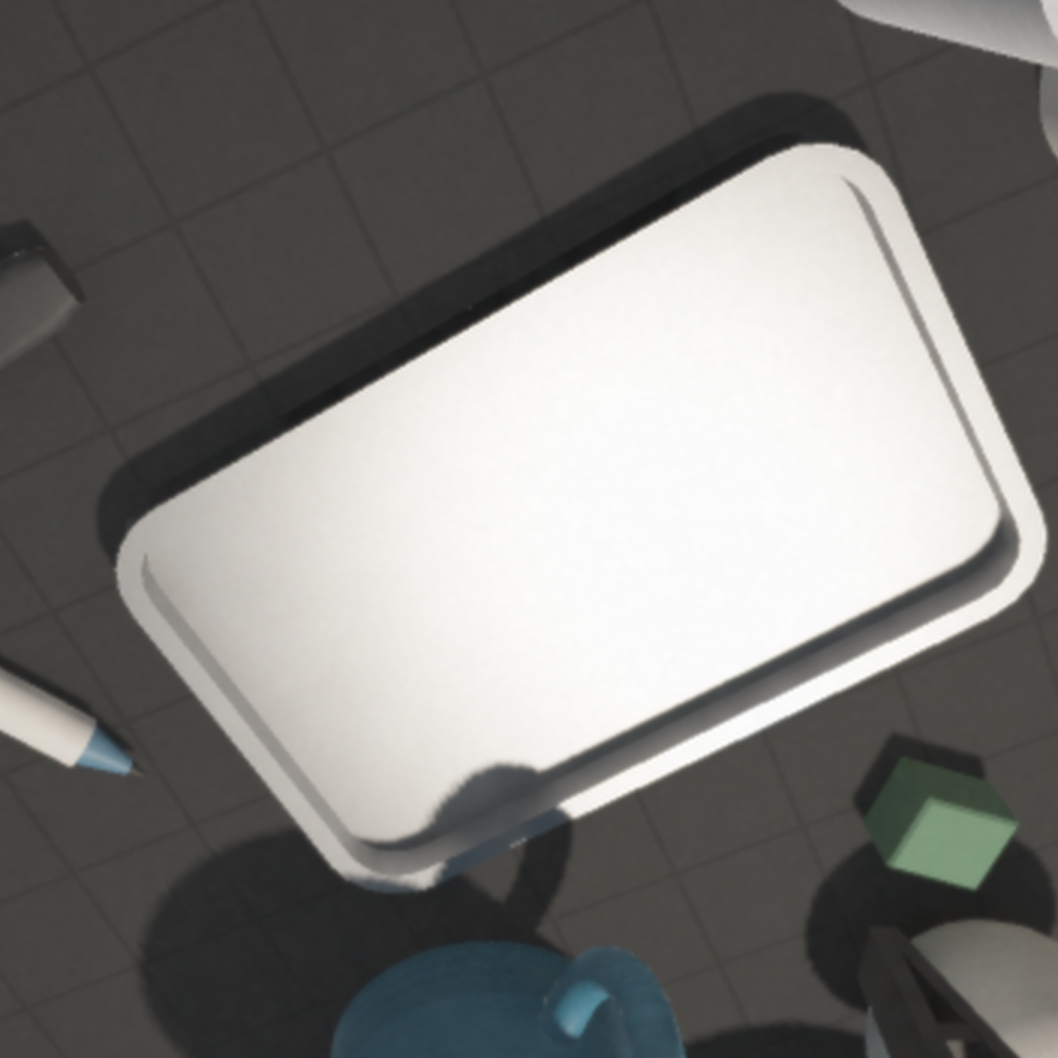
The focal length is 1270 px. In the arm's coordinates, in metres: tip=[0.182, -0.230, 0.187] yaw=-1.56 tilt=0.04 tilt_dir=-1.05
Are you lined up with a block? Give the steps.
Block: pixel (939, 822)
Spot straight below the gripper: (344, 444)
Gap right in the image ≈ 0.128 m
Gap up in the image ≈ -0.083 m
Image right, in the arm's axes = (cos(yaw), sin(yaw)) = (cos(-1.56), sin(-1.56)) = (0.011, -1.000)
Image up, in the arm's axes = (-sin(yaw), cos(yaw)) = (1.000, 0.011)
Move = gap right · image right + gap up · image up = 0.128 · (0.011, -1.000) + (-0.083) · (1.000, 0.011) = (-0.082, -0.129) m
Target = tip + move = (0.182, -0.230) + (-0.082, -0.129) = (0.100, -0.359) m
Length of the move = √((-0.082)² + (-0.129)²) = 0.153 m
Lined up (within 0.02 m)? 0.153 ≥ 0.02, so no
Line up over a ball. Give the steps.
Ball: pixel (1035, 1017)
Spot straight below the gripper: (344, 444)
Gap right in the image ≈ 0.143 m
Gap up in the image ≈ -0.113 m
Image right, in the arm's axes = (cos(yaw), sin(yaw)) = (cos(-1.56), sin(-1.56)) = (0.011, -1.000)
Image up, in the arm's axes = (-sin(yaw), cos(yaw)) = (1.000, 0.011)
Move = gap right · image right + gap up · image up = 0.143 · (0.011, -1.000) + (-0.113) · (1.000, 0.011) = (-0.111, -0.144) m
Target = tip + move = (0.182, -0.230) + (-0.111, -0.144) = (0.071, -0.374) m
Length of the move = √((-0.111)² + (-0.144)²) = 0.182 m
Lined up to begin with (within 0.02 m)? 0.182 ≥ 0.02, so no
